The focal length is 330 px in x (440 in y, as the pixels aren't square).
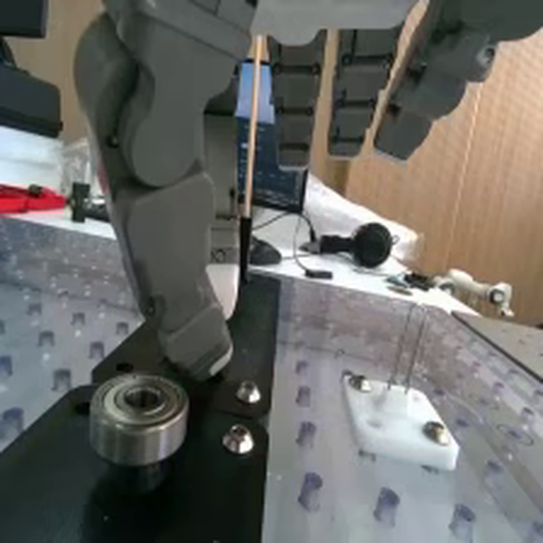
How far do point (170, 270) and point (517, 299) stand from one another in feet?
10.271

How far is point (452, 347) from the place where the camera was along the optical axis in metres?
0.251

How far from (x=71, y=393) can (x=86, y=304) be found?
10.1 centimetres

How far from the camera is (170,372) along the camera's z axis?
0.135 m

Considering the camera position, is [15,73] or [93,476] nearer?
[93,476]

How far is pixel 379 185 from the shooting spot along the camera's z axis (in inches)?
96.04

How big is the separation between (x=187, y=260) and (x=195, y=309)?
1.3 cm

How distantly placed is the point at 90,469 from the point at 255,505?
0.043 meters

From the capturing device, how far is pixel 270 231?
45.75 inches

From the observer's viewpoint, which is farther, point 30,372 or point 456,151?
point 456,151

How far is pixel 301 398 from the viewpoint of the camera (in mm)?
150

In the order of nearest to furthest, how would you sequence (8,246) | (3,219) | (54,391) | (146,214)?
(146,214), (54,391), (8,246), (3,219)

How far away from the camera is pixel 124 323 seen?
0.186 m

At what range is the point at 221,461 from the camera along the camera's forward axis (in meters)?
0.096

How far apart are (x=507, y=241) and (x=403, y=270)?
2.025 metres

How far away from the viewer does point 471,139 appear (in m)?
2.383

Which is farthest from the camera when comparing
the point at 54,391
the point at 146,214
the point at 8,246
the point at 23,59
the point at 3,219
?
the point at 23,59

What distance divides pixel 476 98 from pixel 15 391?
2869 mm

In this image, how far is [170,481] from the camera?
86 mm

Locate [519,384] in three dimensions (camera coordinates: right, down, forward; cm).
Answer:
(15.8, 5.5, 21.2)

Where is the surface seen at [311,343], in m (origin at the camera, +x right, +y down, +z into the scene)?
(0.023, 0.034, 0.209)

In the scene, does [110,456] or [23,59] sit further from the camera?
[23,59]

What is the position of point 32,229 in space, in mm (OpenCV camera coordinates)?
(-246, -32, 334)
